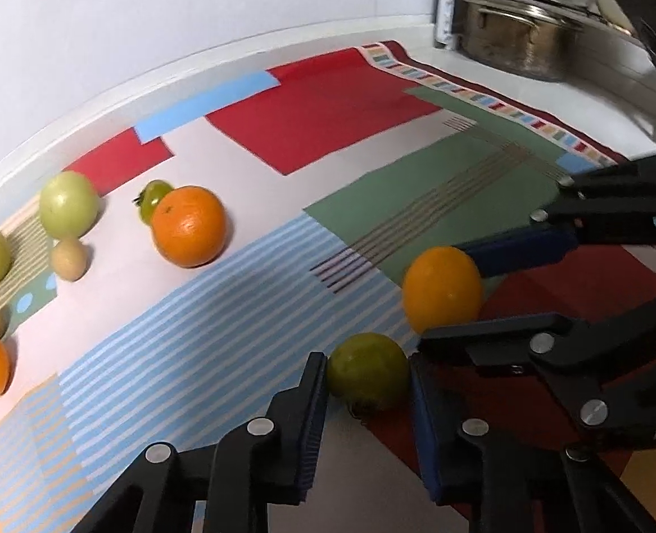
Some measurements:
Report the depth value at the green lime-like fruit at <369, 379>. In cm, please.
Its depth is about 10.3 centimeters.
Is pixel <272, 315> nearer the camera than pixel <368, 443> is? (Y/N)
N
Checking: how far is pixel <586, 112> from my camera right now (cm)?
About 31.8 centimeters.
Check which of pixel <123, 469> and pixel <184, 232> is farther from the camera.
Farther: pixel <184, 232>
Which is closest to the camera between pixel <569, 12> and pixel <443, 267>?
Pretty sure it's pixel <443, 267>.
